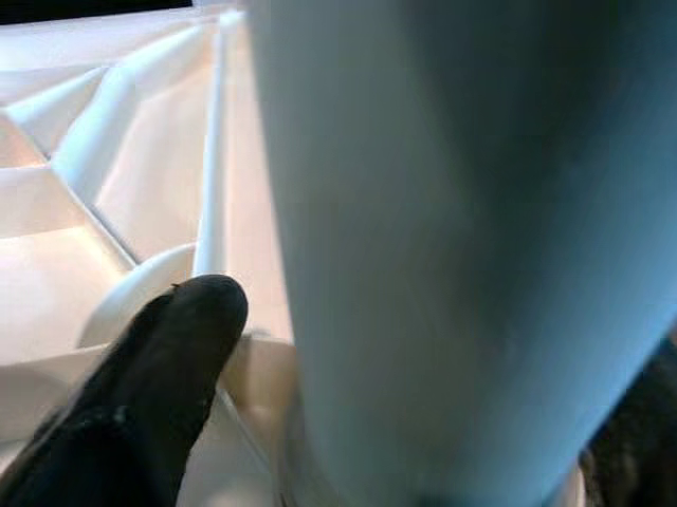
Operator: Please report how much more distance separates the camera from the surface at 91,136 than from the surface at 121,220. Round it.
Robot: 0.05 metres
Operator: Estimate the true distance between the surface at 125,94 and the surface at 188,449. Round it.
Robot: 0.28 metres
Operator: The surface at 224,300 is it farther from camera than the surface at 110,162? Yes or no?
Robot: No
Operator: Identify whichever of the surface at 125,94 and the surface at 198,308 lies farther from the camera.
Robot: The surface at 125,94
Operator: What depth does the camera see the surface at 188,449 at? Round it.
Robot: 0.07 metres
